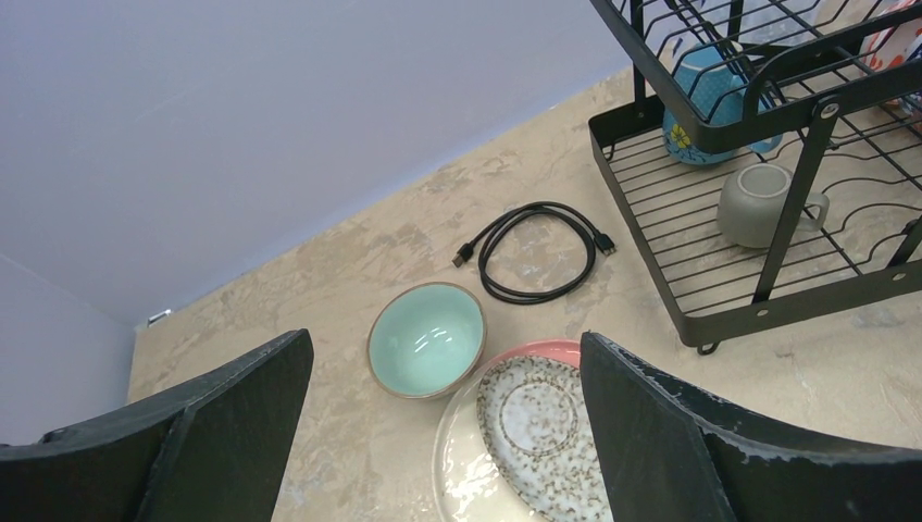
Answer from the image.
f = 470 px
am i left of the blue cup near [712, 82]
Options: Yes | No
Yes
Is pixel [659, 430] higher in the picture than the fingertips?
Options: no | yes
no
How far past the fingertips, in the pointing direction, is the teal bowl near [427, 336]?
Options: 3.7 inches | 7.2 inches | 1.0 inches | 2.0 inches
7.2 inches
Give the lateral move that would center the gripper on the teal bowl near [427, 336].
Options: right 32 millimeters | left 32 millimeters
left 32 millimeters
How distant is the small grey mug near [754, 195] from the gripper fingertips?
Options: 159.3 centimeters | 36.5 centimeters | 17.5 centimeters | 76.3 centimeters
36.5 centimeters
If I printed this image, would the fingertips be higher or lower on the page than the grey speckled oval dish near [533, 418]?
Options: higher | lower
higher
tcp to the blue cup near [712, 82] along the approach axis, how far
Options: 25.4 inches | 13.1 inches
13.1 inches
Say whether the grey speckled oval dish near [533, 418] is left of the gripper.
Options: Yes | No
No
